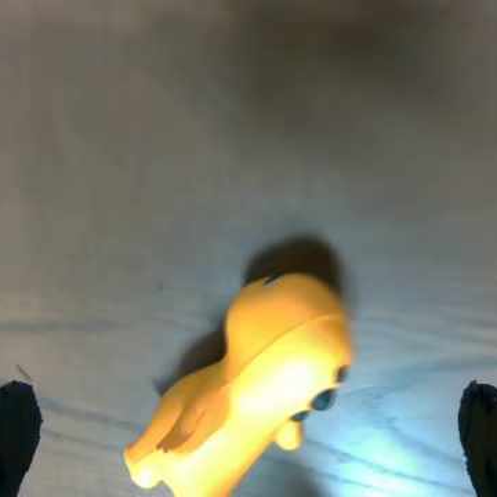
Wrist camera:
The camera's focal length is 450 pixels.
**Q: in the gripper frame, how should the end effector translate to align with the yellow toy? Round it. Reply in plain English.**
Pointing the fingers straight at the yellow toy calls for a shift of 0 cm left and 8 cm down.

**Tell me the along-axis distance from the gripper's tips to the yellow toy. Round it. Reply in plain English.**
Projected onto the approach axis, the distance from the fingertips to the yellow toy comes to 8 cm.

